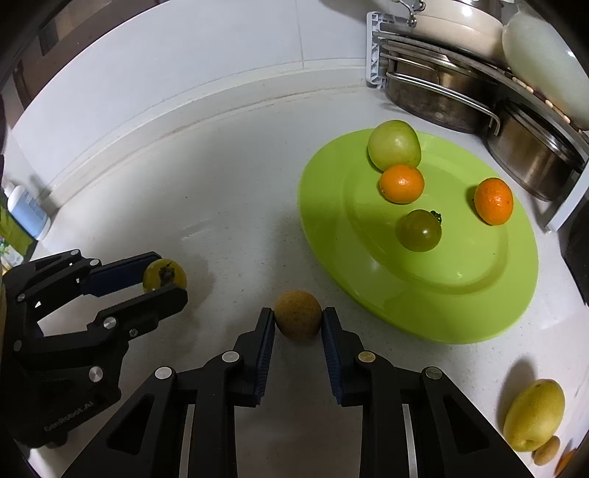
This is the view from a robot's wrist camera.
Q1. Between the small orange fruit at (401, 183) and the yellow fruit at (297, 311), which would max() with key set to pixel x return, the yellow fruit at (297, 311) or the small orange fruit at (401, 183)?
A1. the small orange fruit

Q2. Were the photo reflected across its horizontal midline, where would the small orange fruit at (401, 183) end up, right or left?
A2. right

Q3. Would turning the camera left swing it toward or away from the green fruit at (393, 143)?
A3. away from

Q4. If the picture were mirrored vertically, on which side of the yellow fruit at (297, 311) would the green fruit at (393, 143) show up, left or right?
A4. right

